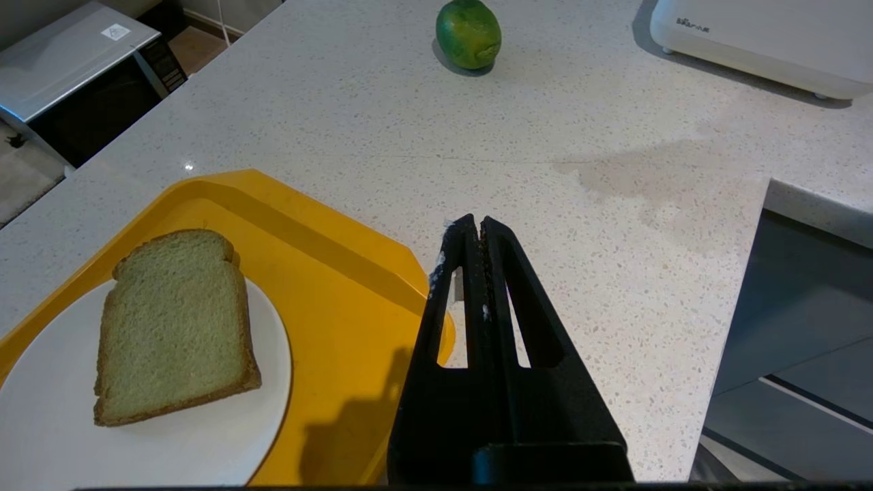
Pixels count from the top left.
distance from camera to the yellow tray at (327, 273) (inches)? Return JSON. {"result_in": 14.9}
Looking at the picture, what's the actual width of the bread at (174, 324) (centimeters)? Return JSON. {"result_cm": 11.2}
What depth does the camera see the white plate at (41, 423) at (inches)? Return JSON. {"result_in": 12.1}
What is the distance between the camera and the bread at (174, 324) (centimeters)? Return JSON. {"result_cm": 32.8}
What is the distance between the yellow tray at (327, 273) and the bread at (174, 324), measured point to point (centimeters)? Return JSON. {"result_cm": 12.1}
